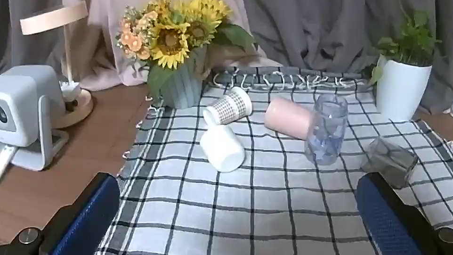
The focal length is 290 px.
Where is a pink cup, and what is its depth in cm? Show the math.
Location: (288, 116)
Endpoints: (282, 134), (294, 102)
Span in the image = sqrt((294 - 282)^2 + (134 - 102)^2) = 34 px
Physical span ≈ 6.9 cm
Depth = focal length * physical span / span in the image = 290 * 6.9 / 34 = 58.9 cm
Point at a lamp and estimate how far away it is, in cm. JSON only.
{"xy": [55, 18], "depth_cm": 52.3}
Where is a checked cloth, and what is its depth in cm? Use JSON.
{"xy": [241, 225], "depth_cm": 39.9}
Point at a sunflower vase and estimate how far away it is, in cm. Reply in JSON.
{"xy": [181, 54], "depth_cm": 56.7}
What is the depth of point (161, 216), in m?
0.409
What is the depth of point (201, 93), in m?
0.786
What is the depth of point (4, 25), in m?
0.749
